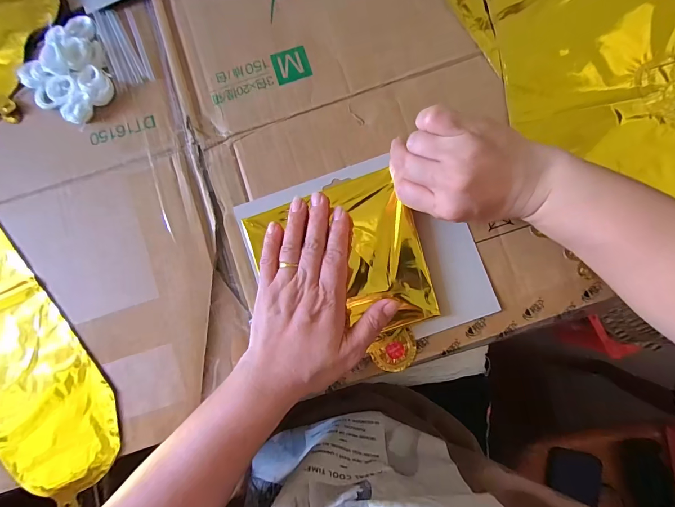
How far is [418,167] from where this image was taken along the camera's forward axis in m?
0.251

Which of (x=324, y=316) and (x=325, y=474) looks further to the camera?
(x=325, y=474)

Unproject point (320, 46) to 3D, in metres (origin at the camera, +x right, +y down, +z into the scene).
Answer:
(-0.016, -0.197, 0.328)

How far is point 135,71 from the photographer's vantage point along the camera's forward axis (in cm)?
34.0

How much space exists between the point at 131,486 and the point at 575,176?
0.376 meters

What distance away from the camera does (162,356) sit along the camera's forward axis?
0.305 m

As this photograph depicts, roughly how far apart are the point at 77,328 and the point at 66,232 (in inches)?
3.54

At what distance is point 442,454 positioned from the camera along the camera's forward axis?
342 millimetres

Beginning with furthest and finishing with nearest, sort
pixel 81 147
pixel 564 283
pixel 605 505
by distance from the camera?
1. pixel 605 505
2. pixel 81 147
3. pixel 564 283

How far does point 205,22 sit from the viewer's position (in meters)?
0.342

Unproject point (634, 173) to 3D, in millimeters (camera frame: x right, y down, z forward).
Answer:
(262, -71, 298)

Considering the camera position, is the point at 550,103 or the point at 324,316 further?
the point at 550,103

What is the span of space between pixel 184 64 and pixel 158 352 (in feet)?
0.902

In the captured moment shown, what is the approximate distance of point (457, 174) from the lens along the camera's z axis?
0.237 m

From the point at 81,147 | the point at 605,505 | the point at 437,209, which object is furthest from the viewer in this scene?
the point at 605,505

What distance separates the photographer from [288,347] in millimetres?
262

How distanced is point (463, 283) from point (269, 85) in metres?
0.257

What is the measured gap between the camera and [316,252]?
28.6 centimetres

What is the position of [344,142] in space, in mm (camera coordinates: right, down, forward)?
(7, -102, 317)

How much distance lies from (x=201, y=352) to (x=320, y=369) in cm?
11.6

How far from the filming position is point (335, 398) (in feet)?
1.393

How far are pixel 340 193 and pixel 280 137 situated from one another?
7.7cm
